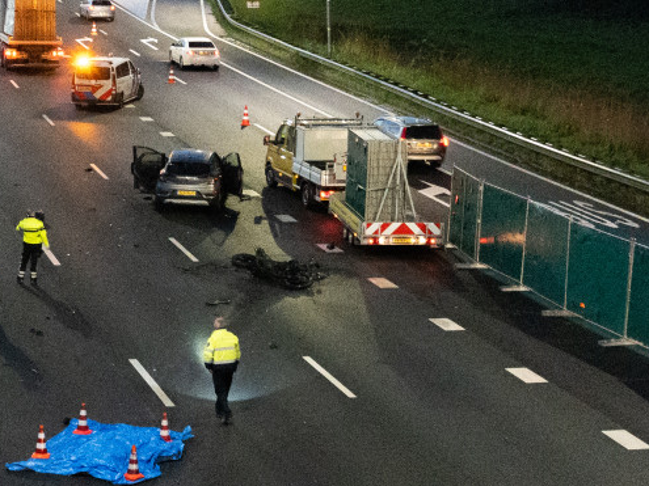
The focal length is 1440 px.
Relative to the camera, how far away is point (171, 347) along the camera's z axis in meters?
23.7

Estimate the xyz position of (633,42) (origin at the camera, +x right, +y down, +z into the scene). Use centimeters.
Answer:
(1662, -1085, 8037)

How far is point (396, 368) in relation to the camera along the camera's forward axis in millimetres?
23120

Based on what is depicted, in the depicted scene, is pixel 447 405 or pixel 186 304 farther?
pixel 186 304

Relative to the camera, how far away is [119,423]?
64.9 feet

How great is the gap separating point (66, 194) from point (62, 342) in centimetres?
1197

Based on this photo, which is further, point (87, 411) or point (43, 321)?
point (43, 321)

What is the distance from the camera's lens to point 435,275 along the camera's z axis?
29.2m

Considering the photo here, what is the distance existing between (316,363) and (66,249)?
8.87m

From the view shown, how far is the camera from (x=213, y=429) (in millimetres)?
20076

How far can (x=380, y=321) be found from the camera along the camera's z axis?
25795 millimetres

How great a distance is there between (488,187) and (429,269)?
2.04 metres

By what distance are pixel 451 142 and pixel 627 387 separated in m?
22.0

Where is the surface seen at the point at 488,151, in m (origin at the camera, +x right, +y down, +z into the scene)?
(4.71, -2.66, 42.61)

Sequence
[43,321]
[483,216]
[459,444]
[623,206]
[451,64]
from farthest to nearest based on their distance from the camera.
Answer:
[451,64], [623,206], [483,216], [43,321], [459,444]

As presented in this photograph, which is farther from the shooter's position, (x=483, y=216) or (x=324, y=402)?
(x=483, y=216)

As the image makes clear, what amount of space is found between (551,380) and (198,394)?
554cm

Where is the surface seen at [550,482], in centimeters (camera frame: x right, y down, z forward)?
(284, 305, 1873)

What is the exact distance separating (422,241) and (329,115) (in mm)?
16977

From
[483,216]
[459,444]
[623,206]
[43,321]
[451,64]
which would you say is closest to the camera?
[459,444]

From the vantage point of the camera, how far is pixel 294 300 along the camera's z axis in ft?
88.4

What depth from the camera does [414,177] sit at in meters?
39.1

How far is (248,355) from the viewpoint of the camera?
927 inches
